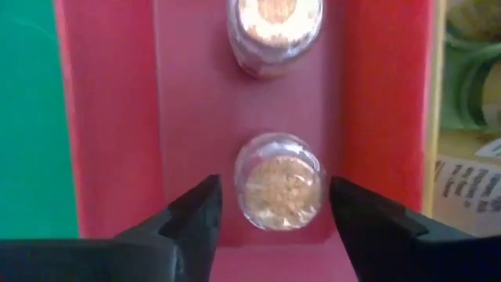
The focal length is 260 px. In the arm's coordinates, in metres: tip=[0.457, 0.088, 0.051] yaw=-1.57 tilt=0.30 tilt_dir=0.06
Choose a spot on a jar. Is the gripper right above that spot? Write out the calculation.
Jar: pixel (274, 26)
Going straight down, the gripper lands at: (277, 186)
Gap right in the picture ~ -0.003 m
Gap up in the picture ~ 0.061 m
Picture right, in the arm's axes = (cos(yaw), sin(yaw)) = (cos(-1.57), sin(-1.57)) = (0.001, -1.000)
Picture up, in the arm's axes = (-sin(yaw), cos(yaw)) = (1.000, 0.001)
Move = gap right * picture right + gap up * picture up = -0.003 * (0.001, -1.000) + 0.061 * (1.000, 0.001) = (0.061, 0.003) m
Target = tip + move = (0.457, 0.088) + (0.061, 0.003) = (0.518, 0.091) m
Distance to move = sqrt(0.061**2 + 0.003**2) = 0.061 m
Lined up (within 0.02 m)? 0.061 >= 0.02, so no
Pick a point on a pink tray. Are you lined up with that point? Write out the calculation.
Pink tray: pixel (376, 132)
Going straight down, the gripper lands at: (277, 186)
Gap right in the picture ~ 0.050 m
Gap up in the picture ~ 0.022 m
Picture right, in the arm's axes = (cos(yaw), sin(yaw)) = (cos(-1.57), sin(-1.57)) = (0.001, -1.000)
Picture up, in the arm's axes = (-sin(yaw), cos(yaw)) = (1.000, 0.001)
Move = gap right * picture right + gap up * picture up = 0.050 * (0.001, -1.000) + 0.022 * (1.000, 0.001) = (0.022, -0.050) m
Target = tip + move = (0.457, 0.088) + (0.022, -0.050) = (0.479, 0.038) m
Distance to move = sqrt(0.022**2 + (-0.050)**2) = 0.055 m
Lined up (within 0.02 m)? 0.055 >= 0.02, so no
